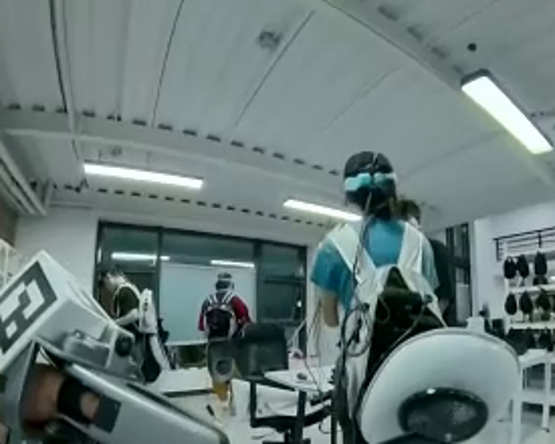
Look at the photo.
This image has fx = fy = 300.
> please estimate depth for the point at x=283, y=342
Around 2.29 m.
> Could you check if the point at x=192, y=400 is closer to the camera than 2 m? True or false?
false
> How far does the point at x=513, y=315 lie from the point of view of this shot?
About 2.57 m from the camera.
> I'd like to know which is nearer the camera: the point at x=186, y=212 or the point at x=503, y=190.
The point at x=503, y=190 is the nearer one.
